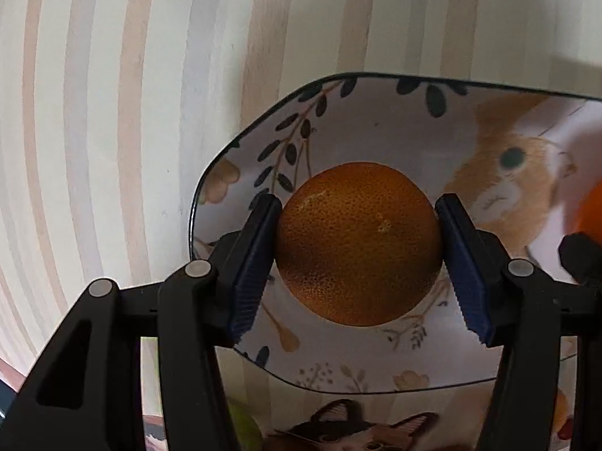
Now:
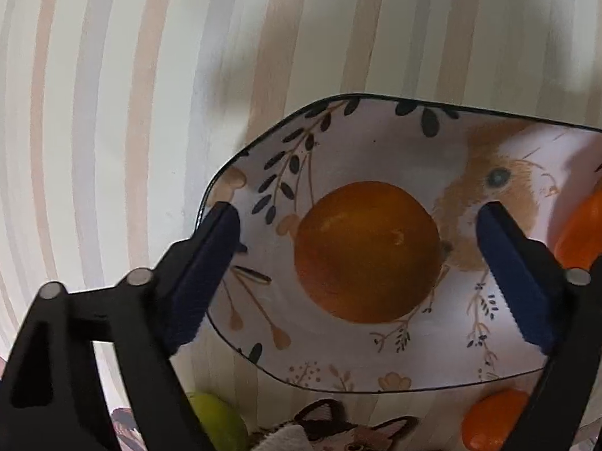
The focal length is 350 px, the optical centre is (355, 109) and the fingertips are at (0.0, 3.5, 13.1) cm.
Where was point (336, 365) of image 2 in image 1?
[349, 366]
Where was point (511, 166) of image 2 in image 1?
[526, 145]
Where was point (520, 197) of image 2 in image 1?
[536, 178]
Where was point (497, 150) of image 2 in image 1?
[510, 128]
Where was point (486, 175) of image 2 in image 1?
[500, 155]
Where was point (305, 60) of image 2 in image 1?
[297, 47]
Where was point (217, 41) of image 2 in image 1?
[204, 30]
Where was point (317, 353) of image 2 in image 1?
[328, 353]
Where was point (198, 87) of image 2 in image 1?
[187, 80]
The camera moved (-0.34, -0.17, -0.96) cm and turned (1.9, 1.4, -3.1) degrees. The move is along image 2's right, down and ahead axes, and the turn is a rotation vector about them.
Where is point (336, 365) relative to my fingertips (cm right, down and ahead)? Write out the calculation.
Match in image 1: (349, 366)
Lens distortion: too large to triangulate
Depth ≈ 12.9 cm
Right of the camera ≈ -0.9 cm
Down from the camera ≈ 11.8 cm
From the fingertips = (right, down, depth) − fingertips = (-0.9, 11.8, 12.9) − (0.0, 3.5, 13.1) = (-0.9, 8.3, -0.2) cm
Between the fingers? no
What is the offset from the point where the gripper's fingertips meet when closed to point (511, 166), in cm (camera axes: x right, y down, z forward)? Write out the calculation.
Match in image 1: (526, 145)
Lens distortion: too large to triangulate
Depth ≈ 13.6 cm
Right of the camera ≈ 6.6 cm
Down from the camera ≈ 2.4 cm
From the fingertips = (right, down, depth) − fingertips = (6.6, 2.4, 13.6) − (0.0, 3.5, 13.1) = (6.6, -1.1, 0.5) cm
Between the fingers? no
